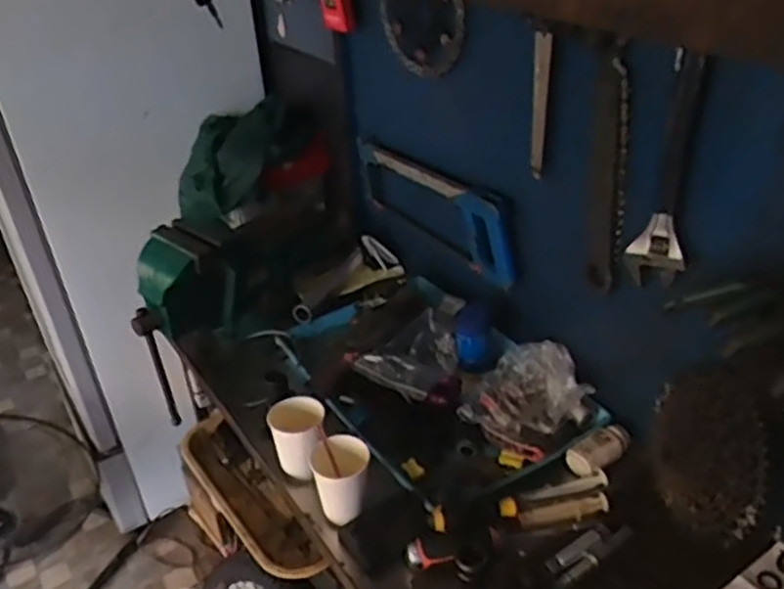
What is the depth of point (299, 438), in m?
0.881
